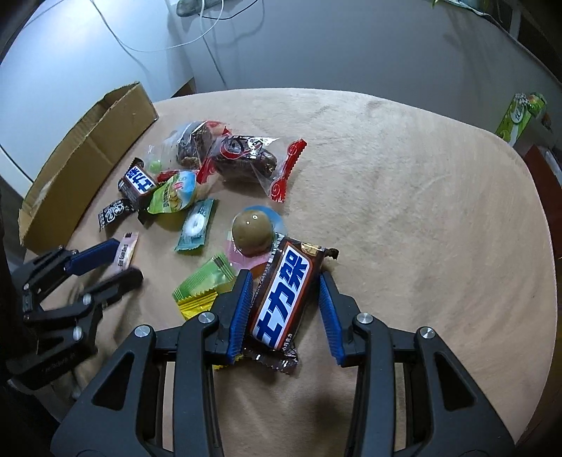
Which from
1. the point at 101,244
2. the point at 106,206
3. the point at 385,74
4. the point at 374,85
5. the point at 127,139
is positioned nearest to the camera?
the point at 101,244

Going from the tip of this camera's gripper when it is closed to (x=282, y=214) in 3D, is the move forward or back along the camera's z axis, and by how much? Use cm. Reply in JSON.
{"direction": "forward", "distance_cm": 2.0}

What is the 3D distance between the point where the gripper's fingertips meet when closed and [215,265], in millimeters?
45

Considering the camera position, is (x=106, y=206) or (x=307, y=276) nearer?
(x=307, y=276)

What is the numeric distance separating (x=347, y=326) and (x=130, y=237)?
7.13 inches

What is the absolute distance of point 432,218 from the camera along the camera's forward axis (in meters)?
0.133

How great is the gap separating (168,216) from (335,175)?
5.46 inches

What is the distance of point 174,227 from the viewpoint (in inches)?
6.13

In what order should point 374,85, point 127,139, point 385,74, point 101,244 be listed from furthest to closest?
point 374,85
point 385,74
point 127,139
point 101,244

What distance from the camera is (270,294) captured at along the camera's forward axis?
105mm

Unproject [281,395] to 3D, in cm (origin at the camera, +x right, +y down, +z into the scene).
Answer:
(0.0, 9.8, 9.4)

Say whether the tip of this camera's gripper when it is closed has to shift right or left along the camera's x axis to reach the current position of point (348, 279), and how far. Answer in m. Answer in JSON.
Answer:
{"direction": "right", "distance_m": 0.039}

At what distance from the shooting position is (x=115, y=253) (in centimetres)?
14.8

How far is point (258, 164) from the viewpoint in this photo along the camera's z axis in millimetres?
138

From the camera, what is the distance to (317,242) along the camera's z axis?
13.7 cm

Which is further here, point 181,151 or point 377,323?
point 181,151

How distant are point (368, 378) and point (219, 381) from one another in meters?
0.095

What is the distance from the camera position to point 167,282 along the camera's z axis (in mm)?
135

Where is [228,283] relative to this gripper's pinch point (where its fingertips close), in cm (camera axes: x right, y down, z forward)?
(-3.4, 0.1, -0.4)

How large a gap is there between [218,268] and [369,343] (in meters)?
0.099

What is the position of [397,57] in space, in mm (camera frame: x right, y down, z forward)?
(308, -443, 392)

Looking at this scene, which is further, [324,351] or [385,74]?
[385,74]

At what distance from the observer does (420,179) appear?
14.9cm

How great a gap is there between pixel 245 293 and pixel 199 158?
0.124 m

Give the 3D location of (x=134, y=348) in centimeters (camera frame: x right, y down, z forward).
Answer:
(-5.3, 4.5, 5.3)

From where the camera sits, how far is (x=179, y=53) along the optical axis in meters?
0.501

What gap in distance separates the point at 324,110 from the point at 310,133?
4.1cm
